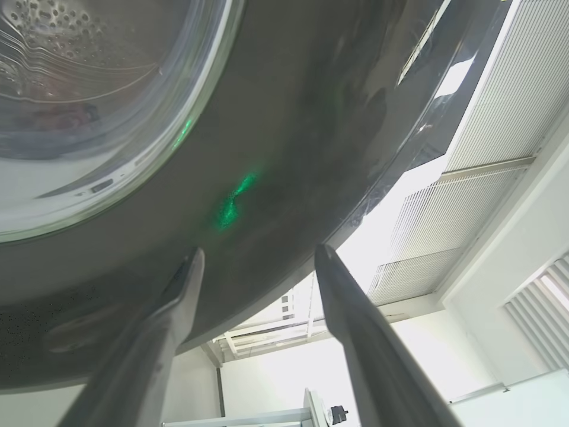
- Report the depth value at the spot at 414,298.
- Around 2.753 m.
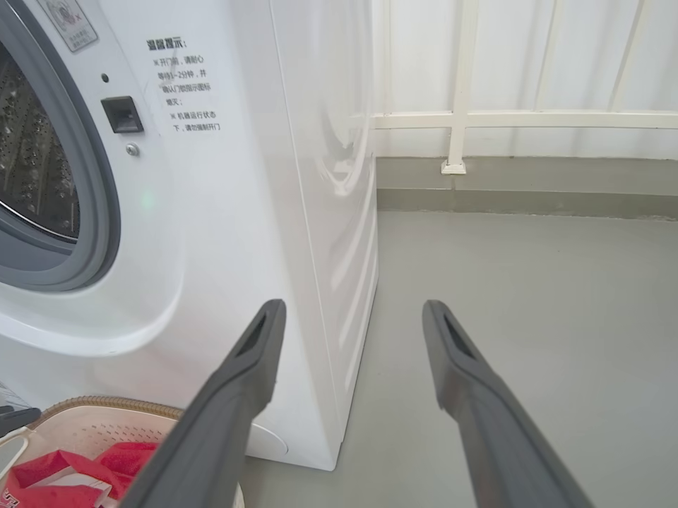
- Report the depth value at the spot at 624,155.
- Around 1.159 m.
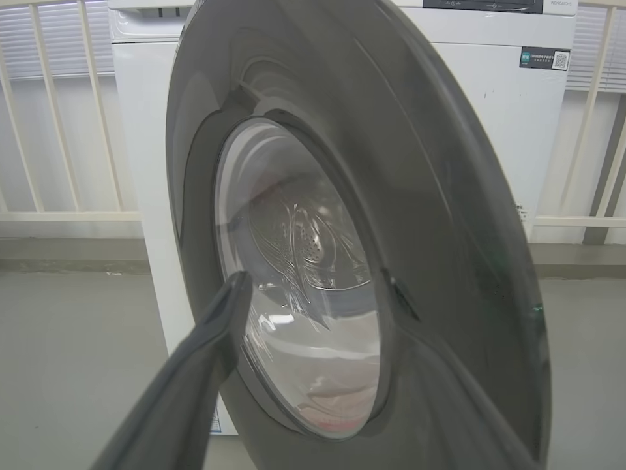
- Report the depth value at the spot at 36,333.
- Around 1.046 m.
